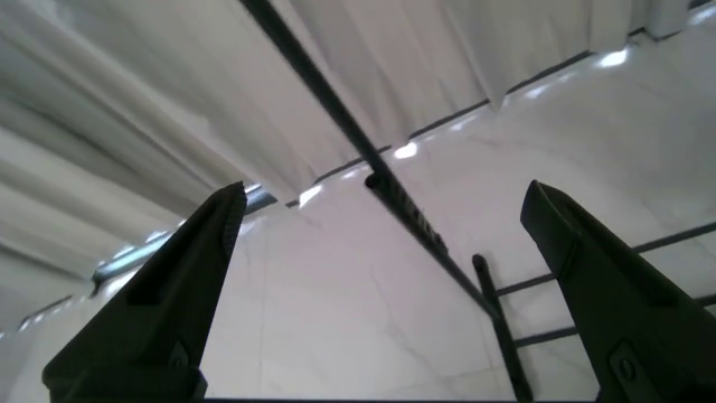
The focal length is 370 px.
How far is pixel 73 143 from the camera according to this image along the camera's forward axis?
1.207 m

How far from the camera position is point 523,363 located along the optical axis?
0.936 meters

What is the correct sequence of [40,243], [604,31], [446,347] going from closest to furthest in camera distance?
[446,347] → [604,31] → [40,243]

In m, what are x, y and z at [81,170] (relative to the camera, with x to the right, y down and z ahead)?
(-0.940, -0.111, 1.224)

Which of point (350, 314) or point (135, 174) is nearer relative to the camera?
point (350, 314)

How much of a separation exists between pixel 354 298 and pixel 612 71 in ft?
3.862

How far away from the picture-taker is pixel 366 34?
1179 millimetres

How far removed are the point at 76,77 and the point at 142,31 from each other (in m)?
0.291

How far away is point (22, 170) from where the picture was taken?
4.753ft

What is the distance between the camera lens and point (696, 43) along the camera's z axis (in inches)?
44.79

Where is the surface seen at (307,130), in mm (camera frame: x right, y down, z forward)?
(-196, -287, 1431)

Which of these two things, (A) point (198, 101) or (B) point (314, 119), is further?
(B) point (314, 119)

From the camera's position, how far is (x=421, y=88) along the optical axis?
53.85 inches

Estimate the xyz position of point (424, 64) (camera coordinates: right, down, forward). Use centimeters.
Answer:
(24.1, -49.6, 129.4)

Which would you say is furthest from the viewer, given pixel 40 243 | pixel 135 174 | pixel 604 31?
pixel 40 243

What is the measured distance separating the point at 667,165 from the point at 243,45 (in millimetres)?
1294

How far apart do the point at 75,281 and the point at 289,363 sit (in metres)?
1.506

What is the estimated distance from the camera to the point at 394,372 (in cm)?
108.5

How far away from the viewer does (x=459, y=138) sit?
4.591 feet

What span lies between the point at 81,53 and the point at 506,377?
1.528 meters

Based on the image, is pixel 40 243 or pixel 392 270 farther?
pixel 40 243

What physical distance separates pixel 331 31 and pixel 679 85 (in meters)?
1.077

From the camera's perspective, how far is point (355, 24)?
3.762ft
